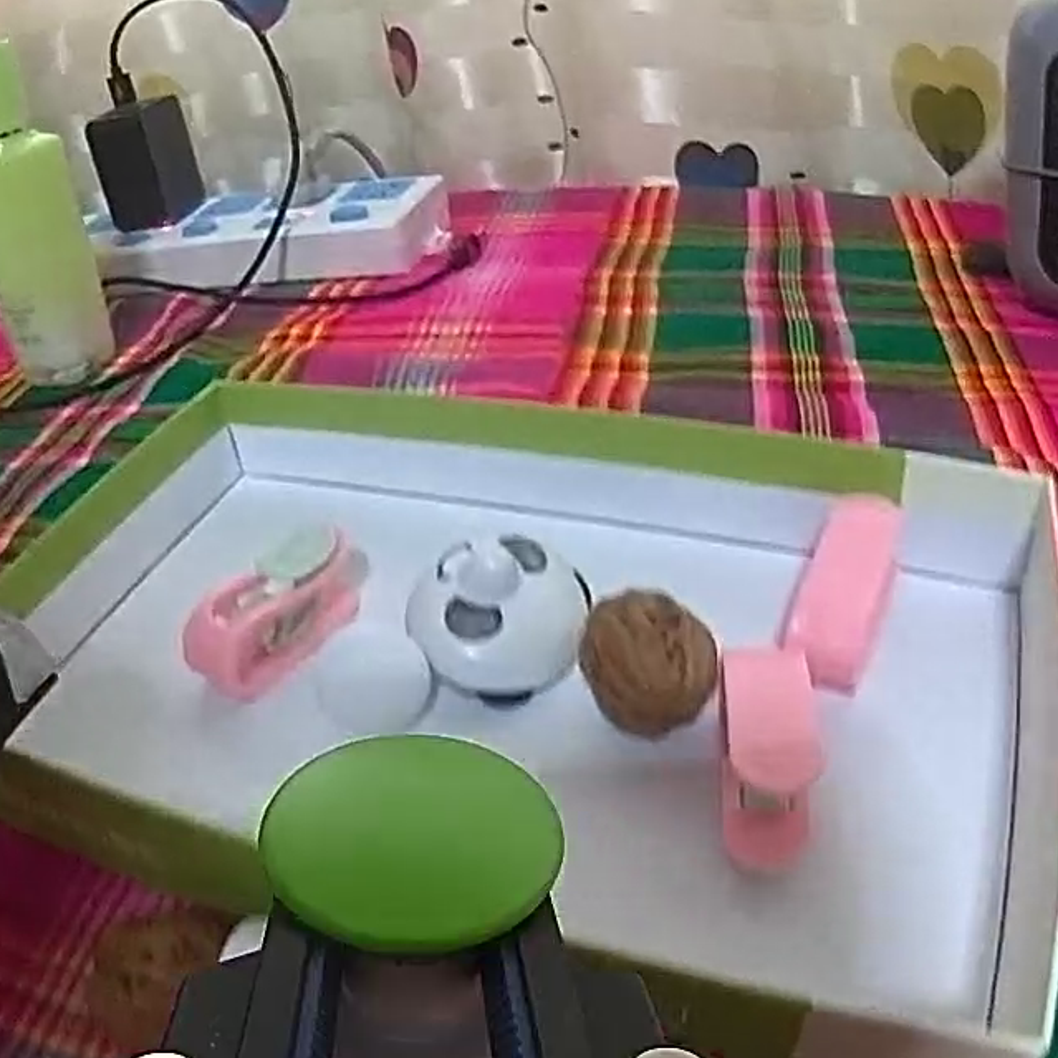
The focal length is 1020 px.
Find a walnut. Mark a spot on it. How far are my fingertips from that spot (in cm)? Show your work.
Where the fingertips would meet: pixel (405, 906), depth: about 12.9 cm
Walnut: pixel (648, 666), depth: about 20.3 cm
Forward = object depth - fingertip depth = 20.3 - 12.9 = 7.4 cm
Right of the fingertips: about 5.0 cm
Down from the fingertips: about -2.8 cm
Distance = sqrt(forward^2 + right^2 + down^2) = sqrt(7.4^2 + 5.0^2 + (-2.8)^2) = 9.4 cm
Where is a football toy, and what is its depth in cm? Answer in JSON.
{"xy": [499, 616], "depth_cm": 22.9}
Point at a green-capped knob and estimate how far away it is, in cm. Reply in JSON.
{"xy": [411, 840], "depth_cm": 10.8}
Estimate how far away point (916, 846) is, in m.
0.180
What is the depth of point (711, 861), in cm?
19.0
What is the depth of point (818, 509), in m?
0.239
